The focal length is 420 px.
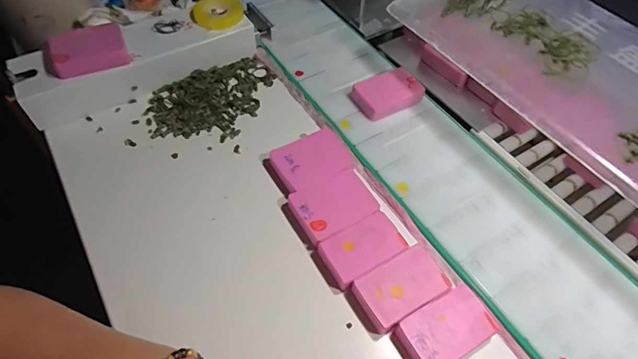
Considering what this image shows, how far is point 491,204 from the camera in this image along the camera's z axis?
39.1 centimetres

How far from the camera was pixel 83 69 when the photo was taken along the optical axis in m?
0.42

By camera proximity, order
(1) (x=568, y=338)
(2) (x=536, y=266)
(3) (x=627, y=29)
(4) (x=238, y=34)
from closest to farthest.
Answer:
(1) (x=568, y=338) → (2) (x=536, y=266) → (3) (x=627, y=29) → (4) (x=238, y=34)

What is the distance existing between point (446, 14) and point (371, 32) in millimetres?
163

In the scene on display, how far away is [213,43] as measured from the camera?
478mm

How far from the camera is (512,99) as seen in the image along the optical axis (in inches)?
13.70

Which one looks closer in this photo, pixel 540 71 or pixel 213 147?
pixel 540 71

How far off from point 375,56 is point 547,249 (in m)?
0.29

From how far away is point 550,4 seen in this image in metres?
0.42

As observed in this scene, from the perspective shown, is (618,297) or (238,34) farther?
(238,34)

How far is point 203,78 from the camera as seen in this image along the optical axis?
0.49 meters

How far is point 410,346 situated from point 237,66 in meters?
0.37

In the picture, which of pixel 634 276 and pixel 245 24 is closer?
pixel 634 276

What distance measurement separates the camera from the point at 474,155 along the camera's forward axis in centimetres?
42.6

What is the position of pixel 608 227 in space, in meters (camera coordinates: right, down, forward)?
(0.276, 0.046, 0.395)

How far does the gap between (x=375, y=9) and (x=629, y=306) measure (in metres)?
0.46

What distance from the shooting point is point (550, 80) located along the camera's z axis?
1.177 feet

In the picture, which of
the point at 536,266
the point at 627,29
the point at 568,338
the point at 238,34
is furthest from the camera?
the point at 238,34

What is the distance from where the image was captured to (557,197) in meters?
0.41

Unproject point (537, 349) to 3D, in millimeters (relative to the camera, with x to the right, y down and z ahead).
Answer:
(168, 130, 319)

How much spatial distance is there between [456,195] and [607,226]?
14.7cm

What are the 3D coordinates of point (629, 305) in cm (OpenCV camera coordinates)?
(25.1, 10.2, 33.5)

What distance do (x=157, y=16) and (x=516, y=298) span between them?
48.5 cm
